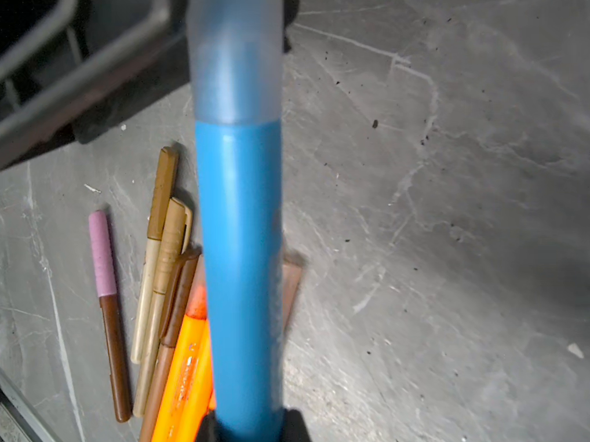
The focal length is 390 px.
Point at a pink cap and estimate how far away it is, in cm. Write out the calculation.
Position in the image: (101, 234)
Endpoints: (96, 211), (107, 295)
Size in the image = √((107 - 96)² + (295 - 211)²) = 85 px
Real size ≈ 5.7 cm
Distance from the camera = focal length × real size / size in the image = 390 × 5.7 / 85 = 26.2 cm
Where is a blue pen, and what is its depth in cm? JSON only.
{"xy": [243, 119], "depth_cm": 6.5}
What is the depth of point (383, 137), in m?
0.207
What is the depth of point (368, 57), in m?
0.213
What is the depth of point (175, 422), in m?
0.238
